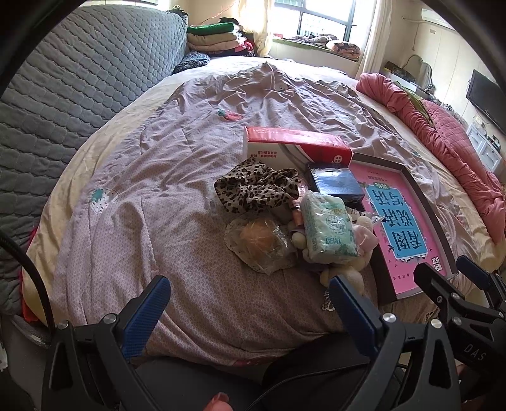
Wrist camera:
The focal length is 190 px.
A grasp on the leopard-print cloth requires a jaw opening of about 10.3cm.
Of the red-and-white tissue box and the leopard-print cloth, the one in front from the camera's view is the leopard-print cloth.
